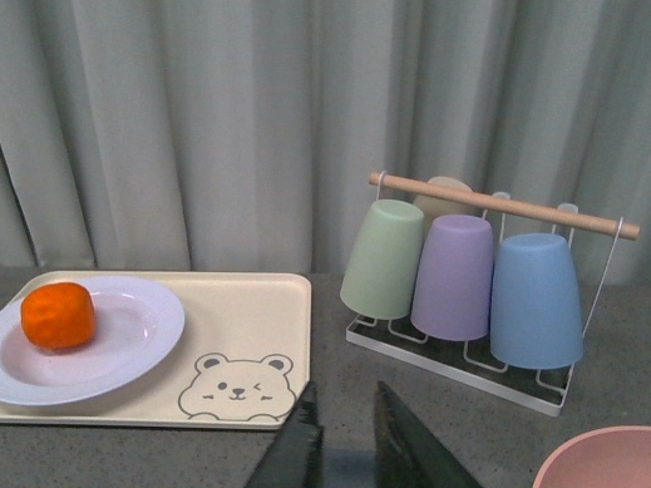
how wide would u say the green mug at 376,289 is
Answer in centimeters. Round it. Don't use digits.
seven centimetres
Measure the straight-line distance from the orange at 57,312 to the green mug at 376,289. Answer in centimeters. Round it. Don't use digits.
thirty-three centimetres
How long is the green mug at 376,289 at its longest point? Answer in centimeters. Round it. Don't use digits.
twelve centimetres
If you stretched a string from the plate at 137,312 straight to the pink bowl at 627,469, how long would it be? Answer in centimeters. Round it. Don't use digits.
fifty-one centimetres
